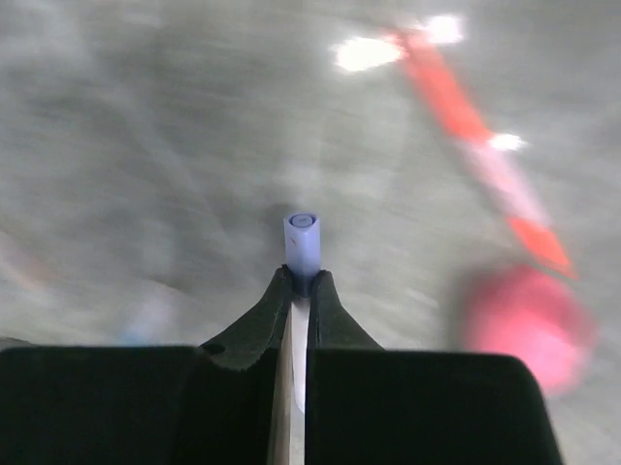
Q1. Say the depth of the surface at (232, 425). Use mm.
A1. 49 mm

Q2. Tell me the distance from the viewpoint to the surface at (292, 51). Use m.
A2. 0.126 m

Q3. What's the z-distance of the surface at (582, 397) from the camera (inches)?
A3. 11.3 in

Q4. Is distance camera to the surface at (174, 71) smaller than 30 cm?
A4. Yes

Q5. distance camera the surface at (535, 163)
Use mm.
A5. 163 mm

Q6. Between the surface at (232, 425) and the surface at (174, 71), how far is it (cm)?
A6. 11.4 cm

